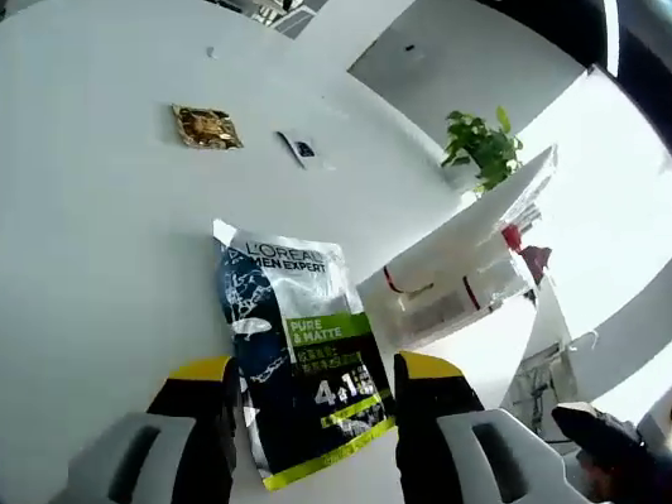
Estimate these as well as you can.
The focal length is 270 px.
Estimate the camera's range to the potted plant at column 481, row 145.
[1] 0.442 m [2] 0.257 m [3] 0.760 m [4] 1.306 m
3
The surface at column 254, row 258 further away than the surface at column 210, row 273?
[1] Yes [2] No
1
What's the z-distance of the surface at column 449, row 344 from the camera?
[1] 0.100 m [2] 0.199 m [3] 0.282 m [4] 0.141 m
3
